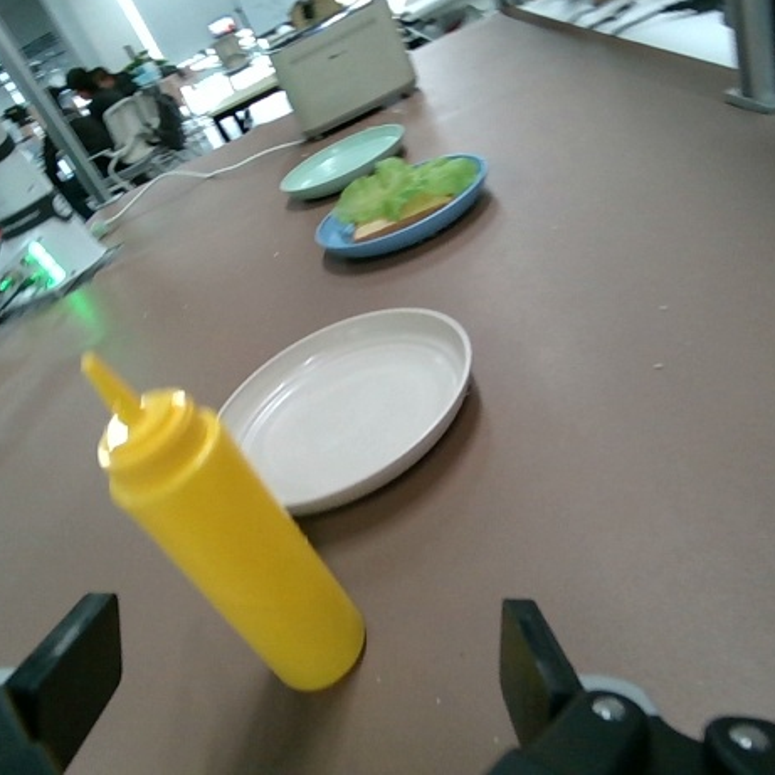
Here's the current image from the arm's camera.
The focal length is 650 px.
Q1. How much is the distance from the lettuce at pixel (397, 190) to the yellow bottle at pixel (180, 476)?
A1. 53.6 centimetres

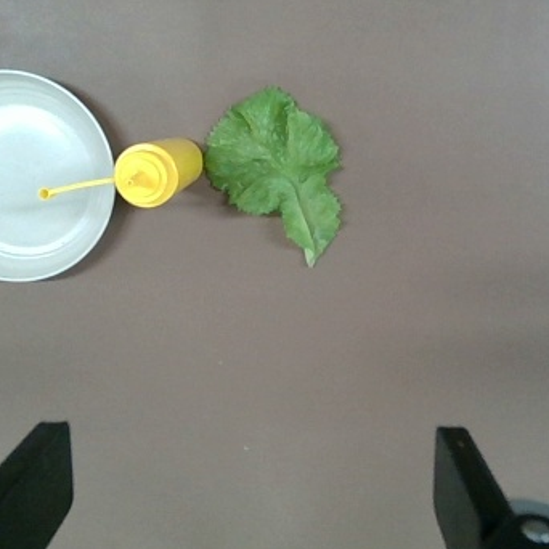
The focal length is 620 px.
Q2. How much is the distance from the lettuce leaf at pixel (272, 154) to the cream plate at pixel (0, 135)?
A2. 26.0 centimetres

